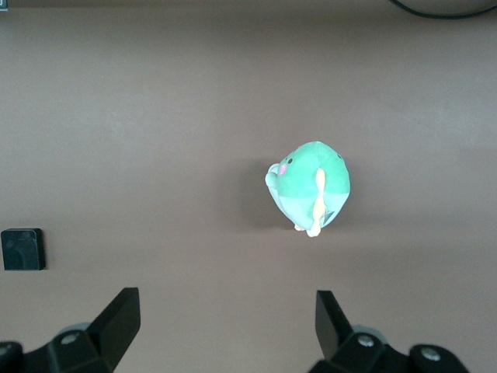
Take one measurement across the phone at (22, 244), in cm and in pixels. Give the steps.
True size ≈ 8.4 cm
Opposite edges: (22, 229), (23, 270)
Size in the image = √((23 - 22)² + (270 - 229)²) = 41 px
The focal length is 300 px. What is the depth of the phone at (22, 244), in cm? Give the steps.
Depth = focal length × true size / size in the image = 300 × 8.4 / 41 = 61.5 cm
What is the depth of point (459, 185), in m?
0.569
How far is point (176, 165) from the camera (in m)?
0.581
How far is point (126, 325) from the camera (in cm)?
13.5
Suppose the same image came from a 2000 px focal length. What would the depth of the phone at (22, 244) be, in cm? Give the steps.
Depth = focal length × true size / size in the image = 2000 × 8.4 / 41 = 409.8 cm
